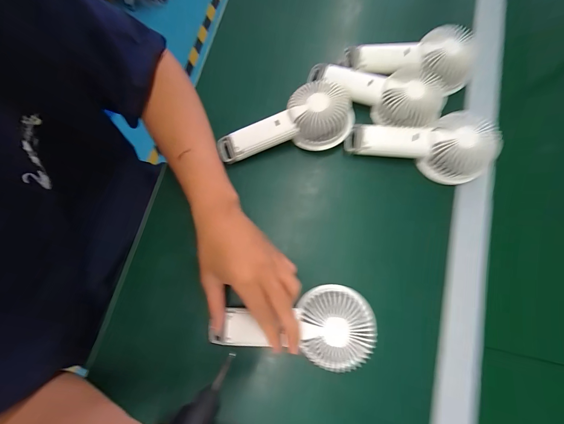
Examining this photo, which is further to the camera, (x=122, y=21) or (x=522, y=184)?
(x=522, y=184)

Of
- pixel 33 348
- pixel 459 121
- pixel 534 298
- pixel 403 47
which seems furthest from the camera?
pixel 534 298

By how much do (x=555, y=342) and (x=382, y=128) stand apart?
417 mm

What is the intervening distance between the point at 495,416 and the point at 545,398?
7.4 centimetres

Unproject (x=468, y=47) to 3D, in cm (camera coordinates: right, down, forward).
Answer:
(25.2, -22.1, 35.0)

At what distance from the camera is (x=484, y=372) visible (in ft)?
1.39

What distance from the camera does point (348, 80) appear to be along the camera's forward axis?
0.36 metres

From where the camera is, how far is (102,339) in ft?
1.00

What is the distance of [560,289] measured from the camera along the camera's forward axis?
15.36 inches

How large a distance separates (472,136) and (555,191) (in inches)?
6.77

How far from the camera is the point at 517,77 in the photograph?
2.724ft

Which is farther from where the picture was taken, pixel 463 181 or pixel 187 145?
pixel 463 181

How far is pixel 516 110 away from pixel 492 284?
29.67 inches

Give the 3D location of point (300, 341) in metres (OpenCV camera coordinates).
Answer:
(0.019, 0.137, 0.277)

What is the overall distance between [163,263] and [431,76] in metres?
0.42

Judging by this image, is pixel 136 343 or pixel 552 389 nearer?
pixel 136 343

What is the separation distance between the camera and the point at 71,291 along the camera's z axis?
29.8 cm

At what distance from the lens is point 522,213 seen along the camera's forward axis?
1.276 ft

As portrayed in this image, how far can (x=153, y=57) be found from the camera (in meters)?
0.31

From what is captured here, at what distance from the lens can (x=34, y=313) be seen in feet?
0.91

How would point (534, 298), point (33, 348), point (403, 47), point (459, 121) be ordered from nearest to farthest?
point (33, 348) < point (459, 121) < point (403, 47) < point (534, 298)

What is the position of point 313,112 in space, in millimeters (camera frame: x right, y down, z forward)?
(40, -124, 326)

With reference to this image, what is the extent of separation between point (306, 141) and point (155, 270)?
0.26 m
